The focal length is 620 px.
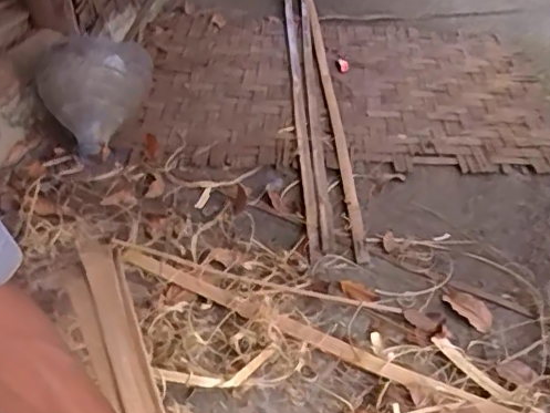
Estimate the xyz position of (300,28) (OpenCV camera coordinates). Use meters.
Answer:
(0.073, -0.511, 1.780)

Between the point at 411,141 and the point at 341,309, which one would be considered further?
the point at 411,141

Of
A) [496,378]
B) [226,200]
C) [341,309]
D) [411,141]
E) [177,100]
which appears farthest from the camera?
[177,100]

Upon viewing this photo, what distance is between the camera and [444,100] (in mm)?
1569

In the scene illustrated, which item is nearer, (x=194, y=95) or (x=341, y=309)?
(x=341, y=309)

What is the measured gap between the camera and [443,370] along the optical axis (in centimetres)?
92.3

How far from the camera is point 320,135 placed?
1.35m

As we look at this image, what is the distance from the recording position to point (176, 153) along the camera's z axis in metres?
1.30

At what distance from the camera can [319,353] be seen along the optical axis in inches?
36.86

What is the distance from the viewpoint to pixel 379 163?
1335mm

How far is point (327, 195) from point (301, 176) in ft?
0.32

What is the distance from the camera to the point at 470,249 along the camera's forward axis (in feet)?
3.70

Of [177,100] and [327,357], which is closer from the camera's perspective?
[327,357]

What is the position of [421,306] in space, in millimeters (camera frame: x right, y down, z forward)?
(245, 167, 1033)

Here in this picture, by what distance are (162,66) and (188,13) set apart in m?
0.33

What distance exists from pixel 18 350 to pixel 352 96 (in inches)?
48.69

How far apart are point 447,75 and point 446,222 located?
0.58m

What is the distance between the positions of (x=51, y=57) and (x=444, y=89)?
0.94 m

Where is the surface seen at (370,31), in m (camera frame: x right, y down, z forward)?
(0.272, -0.499, 1.766)

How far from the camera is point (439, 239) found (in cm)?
114.5

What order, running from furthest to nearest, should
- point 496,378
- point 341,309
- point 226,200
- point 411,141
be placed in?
1. point 411,141
2. point 226,200
3. point 341,309
4. point 496,378

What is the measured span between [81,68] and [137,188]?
25.6 cm

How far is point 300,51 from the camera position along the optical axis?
5.490 feet
